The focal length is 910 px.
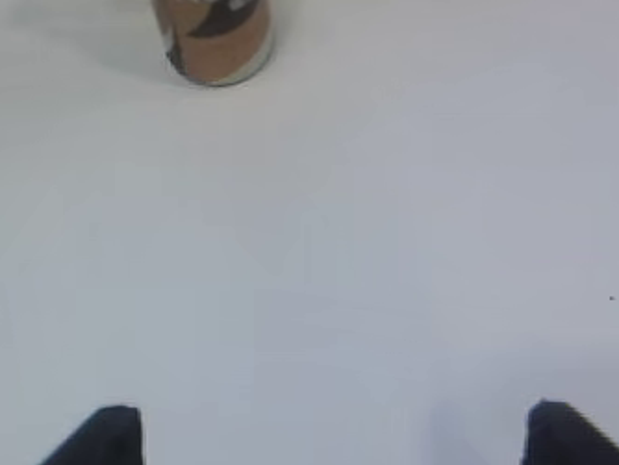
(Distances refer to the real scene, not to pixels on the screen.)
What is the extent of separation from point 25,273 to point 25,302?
0.016m

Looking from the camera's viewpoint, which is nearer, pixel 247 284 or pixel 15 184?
pixel 247 284

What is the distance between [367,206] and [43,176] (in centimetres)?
15.9

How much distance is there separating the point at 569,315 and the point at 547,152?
3.54 inches

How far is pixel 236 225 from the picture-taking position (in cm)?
41.9

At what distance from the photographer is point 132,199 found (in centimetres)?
43.2

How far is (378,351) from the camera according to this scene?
1.232ft

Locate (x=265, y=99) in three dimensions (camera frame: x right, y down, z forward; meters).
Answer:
(-0.022, -0.069, 0.467)

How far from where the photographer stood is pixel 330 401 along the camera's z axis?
0.364 m

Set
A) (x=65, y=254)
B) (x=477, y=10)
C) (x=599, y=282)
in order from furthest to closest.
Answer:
(x=477, y=10) > (x=65, y=254) > (x=599, y=282)

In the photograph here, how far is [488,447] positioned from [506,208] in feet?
0.381

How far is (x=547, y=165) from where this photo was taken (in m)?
0.428

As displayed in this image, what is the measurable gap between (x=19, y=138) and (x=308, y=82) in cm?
14.9

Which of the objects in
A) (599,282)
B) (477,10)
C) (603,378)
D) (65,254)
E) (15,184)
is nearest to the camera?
(603,378)

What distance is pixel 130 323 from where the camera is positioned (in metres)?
0.391

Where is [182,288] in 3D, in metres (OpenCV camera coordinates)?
(-0.056, 0.024, 0.400)

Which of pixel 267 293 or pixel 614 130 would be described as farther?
pixel 614 130

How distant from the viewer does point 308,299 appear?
39.3 centimetres

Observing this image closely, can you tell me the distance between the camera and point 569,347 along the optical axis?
371mm

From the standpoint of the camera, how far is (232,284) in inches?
15.73

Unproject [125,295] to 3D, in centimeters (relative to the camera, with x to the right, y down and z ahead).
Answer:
(-8.1, 2.8, 40.0)

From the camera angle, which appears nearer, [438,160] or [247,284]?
[247,284]

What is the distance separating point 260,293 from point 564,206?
0.143m
